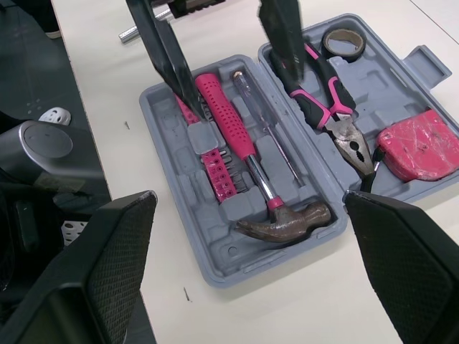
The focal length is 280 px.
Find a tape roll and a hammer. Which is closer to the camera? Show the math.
Tape roll: pixel (333, 36), depth: about 29.3 cm
Hammer: pixel (290, 225), depth: about 21.4 cm
Compare the depths: 21.4 < 29.3
Answer: hammer
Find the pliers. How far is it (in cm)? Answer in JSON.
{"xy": [333, 121], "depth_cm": 24.9}
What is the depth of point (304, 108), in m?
0.256
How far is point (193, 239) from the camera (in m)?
0.212
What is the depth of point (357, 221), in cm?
9.6
